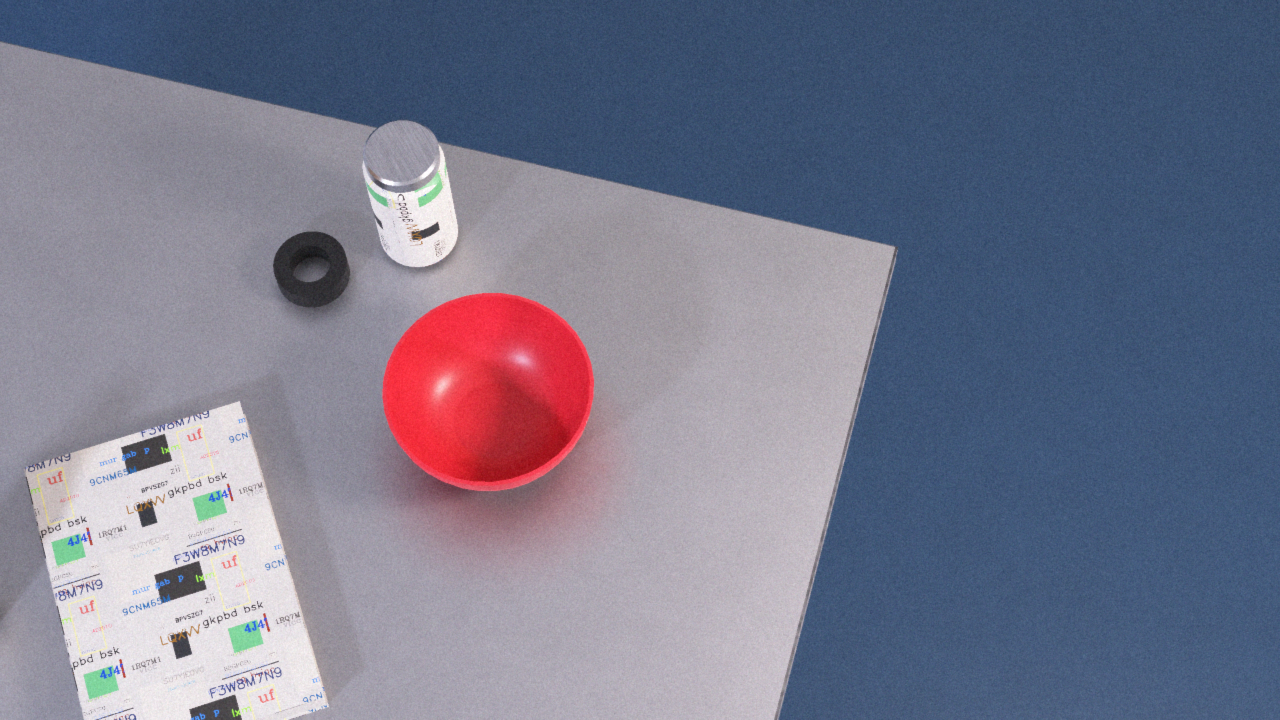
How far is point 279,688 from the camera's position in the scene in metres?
1.695

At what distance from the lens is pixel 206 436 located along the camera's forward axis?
1.780 m

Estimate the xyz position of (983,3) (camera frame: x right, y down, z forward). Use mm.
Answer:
(438, -455, 3007)

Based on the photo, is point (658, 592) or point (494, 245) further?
point (494, 245)

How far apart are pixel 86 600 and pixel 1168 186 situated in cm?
161.7

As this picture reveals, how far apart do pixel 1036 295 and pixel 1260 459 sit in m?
0.325

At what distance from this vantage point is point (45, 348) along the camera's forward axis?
1841mm

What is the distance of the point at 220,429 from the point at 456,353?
18.7 cm

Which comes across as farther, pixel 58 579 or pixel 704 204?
pixel 704 204

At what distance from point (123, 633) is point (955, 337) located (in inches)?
53.00

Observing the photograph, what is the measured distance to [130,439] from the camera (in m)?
1.780

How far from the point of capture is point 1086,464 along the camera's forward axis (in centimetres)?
273.6

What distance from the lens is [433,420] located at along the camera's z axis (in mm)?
1797

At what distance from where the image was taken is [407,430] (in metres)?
1.768

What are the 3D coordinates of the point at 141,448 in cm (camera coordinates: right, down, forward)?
(-37.6, 6.7, 177.6)

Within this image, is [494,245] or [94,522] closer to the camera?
[94,522]

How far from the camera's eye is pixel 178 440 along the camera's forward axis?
1.779 metres
